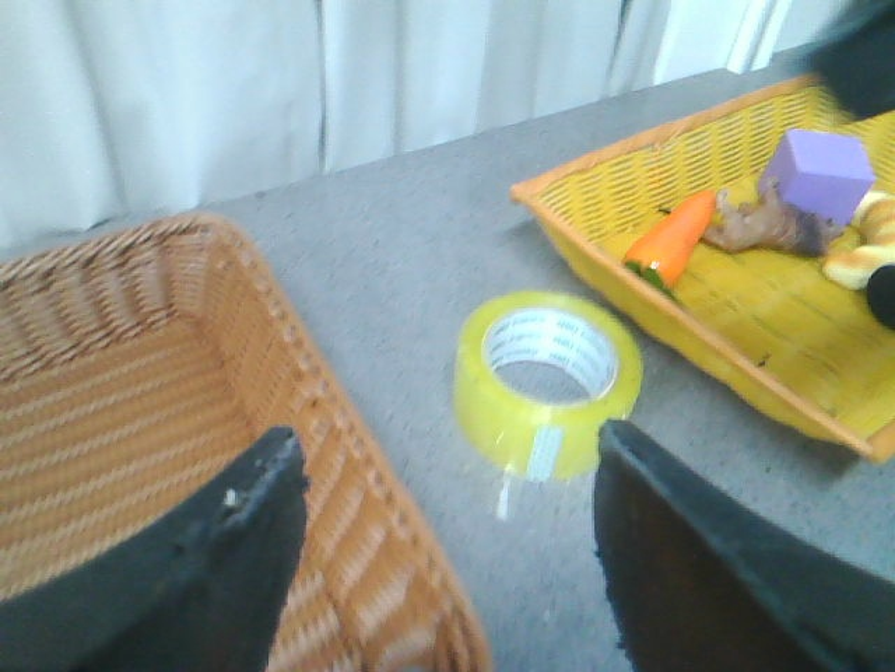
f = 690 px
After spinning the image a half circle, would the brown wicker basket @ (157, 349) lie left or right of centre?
right
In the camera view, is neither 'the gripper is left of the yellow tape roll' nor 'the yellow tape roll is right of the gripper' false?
yes
